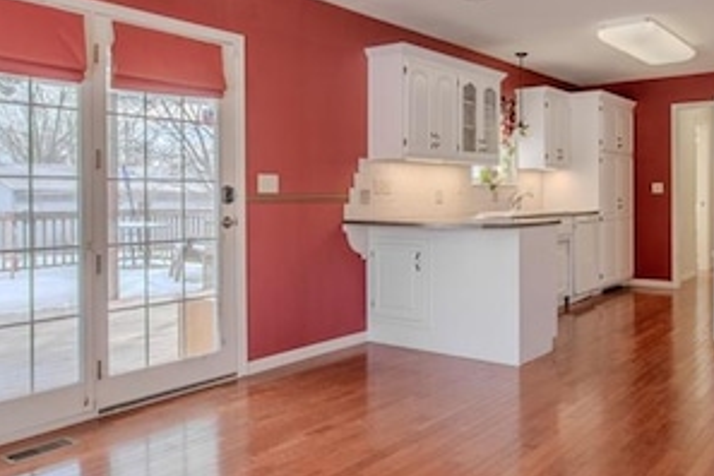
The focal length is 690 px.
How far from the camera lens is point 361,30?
539cm

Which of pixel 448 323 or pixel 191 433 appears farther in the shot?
pixel 448 323

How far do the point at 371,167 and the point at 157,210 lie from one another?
208 centimetres

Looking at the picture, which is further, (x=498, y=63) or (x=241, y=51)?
(x=498, y=63)

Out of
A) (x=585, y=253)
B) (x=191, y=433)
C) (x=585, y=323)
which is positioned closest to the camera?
(x=191, y=433)

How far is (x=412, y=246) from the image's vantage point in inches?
203

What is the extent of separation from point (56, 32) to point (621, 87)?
23.3 feet

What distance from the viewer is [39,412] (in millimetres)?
3521

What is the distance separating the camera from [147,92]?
3874mm

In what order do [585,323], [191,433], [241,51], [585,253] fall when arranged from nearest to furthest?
[191,433]
[241,51]
[585,323]
[585,253]

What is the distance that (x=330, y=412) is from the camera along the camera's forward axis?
3.76 m

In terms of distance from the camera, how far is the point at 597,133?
24.5 feet

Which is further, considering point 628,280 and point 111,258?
point 628,280

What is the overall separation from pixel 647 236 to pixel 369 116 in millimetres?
4610

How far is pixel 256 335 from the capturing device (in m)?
4.59

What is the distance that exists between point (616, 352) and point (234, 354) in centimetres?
275

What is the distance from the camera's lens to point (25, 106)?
3374mm

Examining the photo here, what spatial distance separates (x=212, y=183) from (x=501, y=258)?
6.51 feet

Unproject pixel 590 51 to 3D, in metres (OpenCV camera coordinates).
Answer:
(2.34, -1.87, 6.68)

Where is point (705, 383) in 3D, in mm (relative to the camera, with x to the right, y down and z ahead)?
(2146, 885, 4194)

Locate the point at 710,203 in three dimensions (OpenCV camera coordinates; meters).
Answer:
(4.83, -0.49, 9.18)

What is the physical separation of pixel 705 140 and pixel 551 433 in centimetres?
732

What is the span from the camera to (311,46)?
493cm
